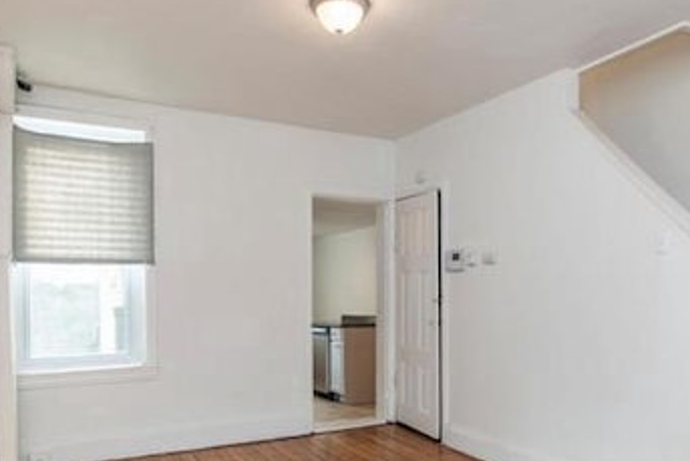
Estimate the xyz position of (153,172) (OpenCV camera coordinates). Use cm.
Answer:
(-140, -41, 445)

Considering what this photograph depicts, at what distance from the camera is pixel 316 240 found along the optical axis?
9.29 metres

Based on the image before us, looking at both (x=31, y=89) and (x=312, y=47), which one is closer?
(x=312, y=47)

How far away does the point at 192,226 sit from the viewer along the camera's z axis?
4.55 metres

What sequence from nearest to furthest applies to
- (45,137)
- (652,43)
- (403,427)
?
(652,43) → (45,137) → (403,427)

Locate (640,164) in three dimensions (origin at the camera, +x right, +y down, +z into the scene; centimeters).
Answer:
(215, -47, 409)

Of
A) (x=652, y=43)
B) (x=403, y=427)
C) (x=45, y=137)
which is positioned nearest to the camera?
(x=652, y=43)

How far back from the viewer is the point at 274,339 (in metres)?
4.73

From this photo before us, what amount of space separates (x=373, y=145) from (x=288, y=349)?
6.47 ft

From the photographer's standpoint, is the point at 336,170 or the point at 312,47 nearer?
the point at 312,47

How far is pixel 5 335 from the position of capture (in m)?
3.55

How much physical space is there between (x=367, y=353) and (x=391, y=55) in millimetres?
3678

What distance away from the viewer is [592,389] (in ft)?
10.7

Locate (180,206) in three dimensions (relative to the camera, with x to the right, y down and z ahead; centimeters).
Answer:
(-124, -16, 453)

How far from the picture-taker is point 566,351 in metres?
3.45

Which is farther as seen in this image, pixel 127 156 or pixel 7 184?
pixel 127 156

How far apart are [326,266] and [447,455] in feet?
16.8

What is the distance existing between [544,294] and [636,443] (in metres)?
1.06

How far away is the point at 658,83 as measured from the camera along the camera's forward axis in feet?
12.9

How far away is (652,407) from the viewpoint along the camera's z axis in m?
2.90

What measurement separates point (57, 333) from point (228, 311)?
3.89 feet

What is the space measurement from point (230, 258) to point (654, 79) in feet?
11.0

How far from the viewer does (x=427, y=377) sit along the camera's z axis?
466cm
